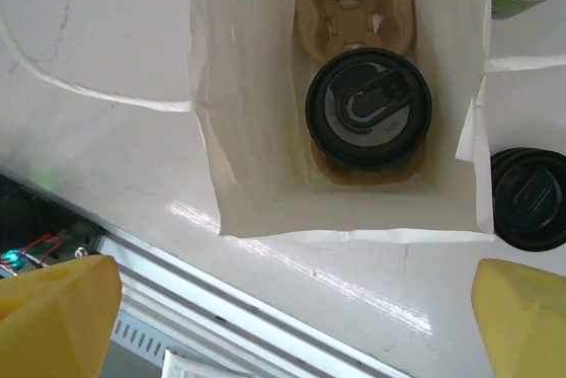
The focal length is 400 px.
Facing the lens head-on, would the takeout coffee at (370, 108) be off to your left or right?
left
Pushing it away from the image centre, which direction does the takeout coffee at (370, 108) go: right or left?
right
